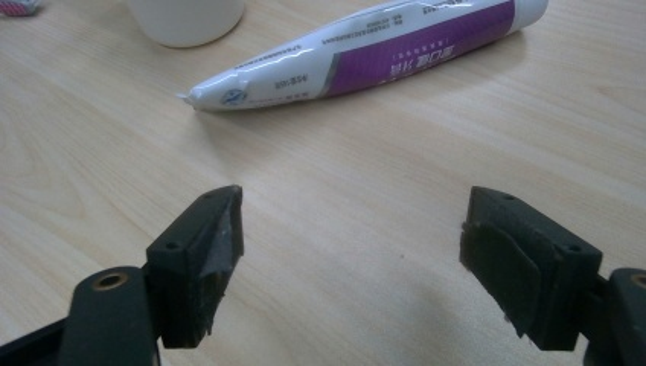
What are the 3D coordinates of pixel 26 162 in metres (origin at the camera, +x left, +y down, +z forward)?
(0.158, -0.011, 0.176)

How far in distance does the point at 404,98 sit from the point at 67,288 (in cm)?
17.9

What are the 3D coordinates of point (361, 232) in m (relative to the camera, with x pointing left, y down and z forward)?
(-0.017, 0.021, 0.140)

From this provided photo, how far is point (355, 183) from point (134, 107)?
0.137m

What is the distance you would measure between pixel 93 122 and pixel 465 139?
0.201m

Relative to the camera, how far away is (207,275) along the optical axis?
2.83 inches

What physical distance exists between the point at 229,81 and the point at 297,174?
53 mm

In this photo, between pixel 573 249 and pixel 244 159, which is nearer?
pixel 573 249

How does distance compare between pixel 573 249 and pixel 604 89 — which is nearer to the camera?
pixel 573 249

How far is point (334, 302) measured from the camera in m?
0.126

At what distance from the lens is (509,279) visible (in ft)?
0.253

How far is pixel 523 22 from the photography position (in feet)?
0.591

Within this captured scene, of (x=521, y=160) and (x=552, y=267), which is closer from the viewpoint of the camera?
(x=552, y=267)

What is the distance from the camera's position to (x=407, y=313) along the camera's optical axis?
0.399ft

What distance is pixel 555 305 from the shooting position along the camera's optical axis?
0.066 m

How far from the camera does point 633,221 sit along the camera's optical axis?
0.433 ft

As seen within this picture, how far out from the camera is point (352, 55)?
16.1cm

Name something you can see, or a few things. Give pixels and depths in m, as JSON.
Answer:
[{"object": "tube", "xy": [366, 49], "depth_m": 0.162}]
